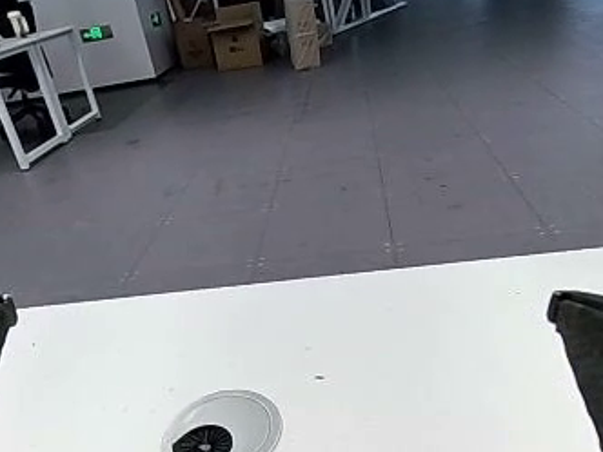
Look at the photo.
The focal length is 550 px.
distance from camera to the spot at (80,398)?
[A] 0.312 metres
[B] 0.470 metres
[A]
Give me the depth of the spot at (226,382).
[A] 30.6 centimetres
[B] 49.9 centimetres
[A]
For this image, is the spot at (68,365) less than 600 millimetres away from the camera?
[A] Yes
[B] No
[A]
